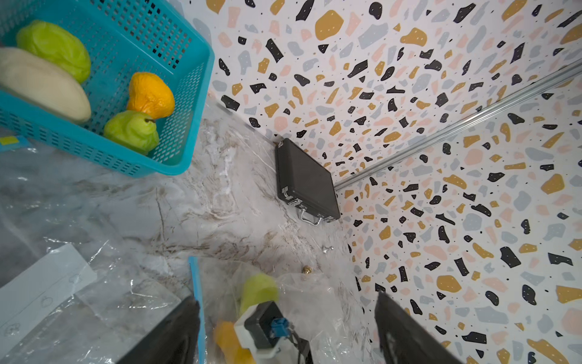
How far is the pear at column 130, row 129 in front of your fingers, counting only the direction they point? Roughly 23.8 centimeters.
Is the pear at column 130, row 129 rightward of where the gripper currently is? no
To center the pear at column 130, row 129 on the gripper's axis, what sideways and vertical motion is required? 22.7 centimeters to the left; 2.6 centimeters up.
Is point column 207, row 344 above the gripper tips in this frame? No.
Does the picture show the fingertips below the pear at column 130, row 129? Yes.
